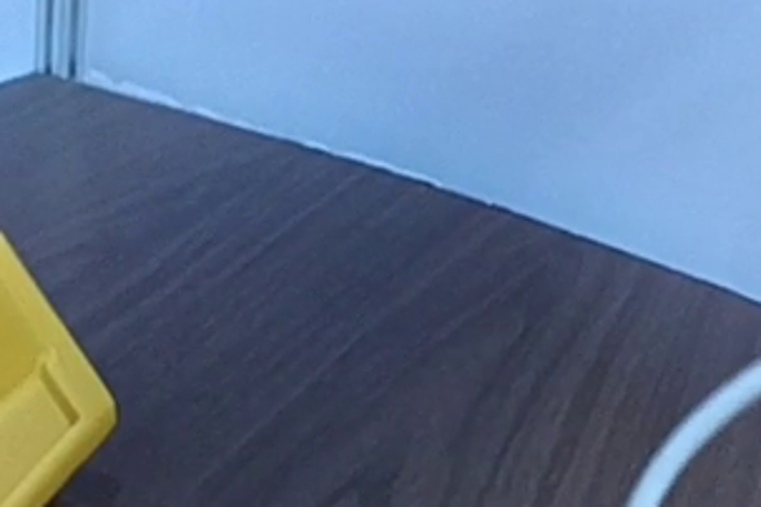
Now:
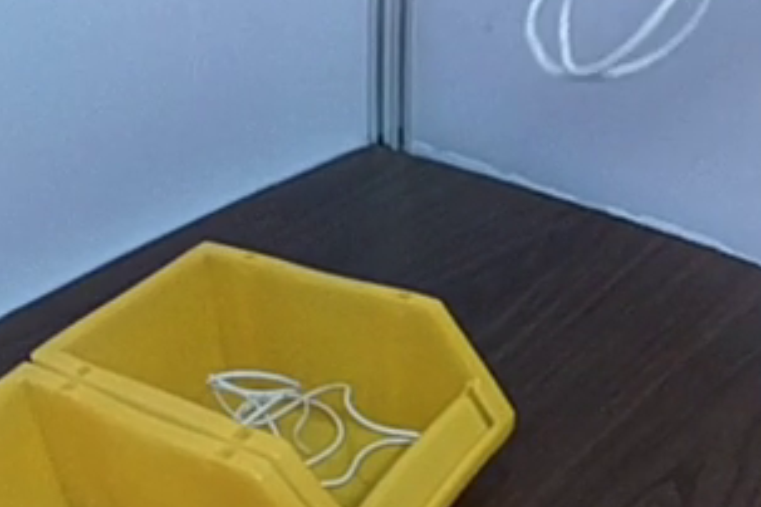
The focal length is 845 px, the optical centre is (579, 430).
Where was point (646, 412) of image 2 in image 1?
[323, 393]
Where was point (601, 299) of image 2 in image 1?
[276, 244]
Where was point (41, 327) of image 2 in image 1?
out of view
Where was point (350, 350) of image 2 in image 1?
out of view
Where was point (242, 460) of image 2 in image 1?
out of view
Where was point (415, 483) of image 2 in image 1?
out of view
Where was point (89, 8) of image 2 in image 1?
out of view
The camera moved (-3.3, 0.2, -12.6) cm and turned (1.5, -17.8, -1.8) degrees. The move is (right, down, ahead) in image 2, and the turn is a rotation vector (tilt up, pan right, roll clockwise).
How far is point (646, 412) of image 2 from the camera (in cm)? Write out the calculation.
In image 1: (323, 393)
Lens distortion: too large to triangulate
Estimated depth ≈ 44.4 cm
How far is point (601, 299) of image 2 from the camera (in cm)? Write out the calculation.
In image 1: (276, 244)
Lens distortion: too large to triangulate
Estimated depth ≈ 53.4 cm
